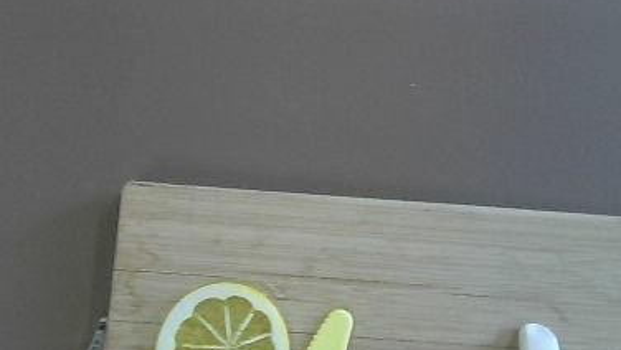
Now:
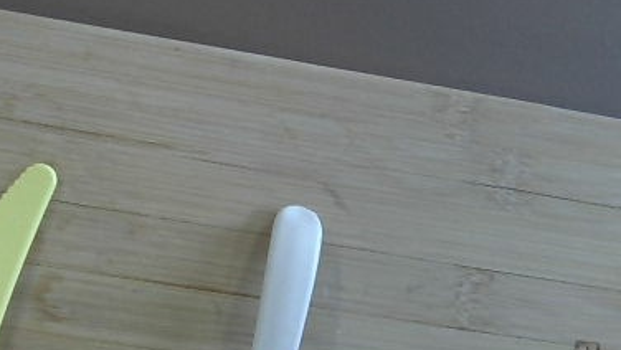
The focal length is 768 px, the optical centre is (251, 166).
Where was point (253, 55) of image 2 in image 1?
[484, 208]
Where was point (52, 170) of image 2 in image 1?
[348, 314]
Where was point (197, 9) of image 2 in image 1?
[429, 172]
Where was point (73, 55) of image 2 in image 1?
[351, 223]
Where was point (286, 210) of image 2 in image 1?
[526, 327]
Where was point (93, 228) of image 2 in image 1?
out of view
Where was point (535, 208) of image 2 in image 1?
out of view
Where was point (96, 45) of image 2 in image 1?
[367, 213]
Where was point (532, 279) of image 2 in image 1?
out of view
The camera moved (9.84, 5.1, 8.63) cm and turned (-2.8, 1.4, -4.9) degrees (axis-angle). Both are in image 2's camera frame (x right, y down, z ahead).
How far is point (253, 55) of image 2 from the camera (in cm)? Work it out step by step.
In image 1: (484, 208)
Lens distortion: small
With the camera's turn undone = (484, 208) rotated by (2.8, -1.4, 4.9) degrees = (460, 189)
Shift in x = 460 − 253 = 207 px
Pixels from centre = 460 − 251 = 209 px
Depth = (focal length × move right − pixels from centre × move ahead) ÷ shift = (768 × 9.84 − 209 × 8.63) ÷ 207 = (7557.12 − 1803.67) ÷ 207 = 5753.45 ÷ 207 = 27.8 cm
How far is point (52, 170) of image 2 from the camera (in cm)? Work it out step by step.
In image 1: (348, 314)
Lens distortion: small
With the camera's turn undone = (348, 314) rotated by (2.8, -1.4, 4.9) degrees = (317, 282)
Shift in x = 317 − 52 = 265 px
Pixels from centre = 317 − 251 = 66 px
Depth = (focal length × move right − pixels from centre × move ahead) ÷ shift = (768 × 9.84 − 66 × 8.63) ÷ 265 = (7557.12 − 569.58) ÷ 265 = 6987.54 ÷ 265 = 26.4 cm
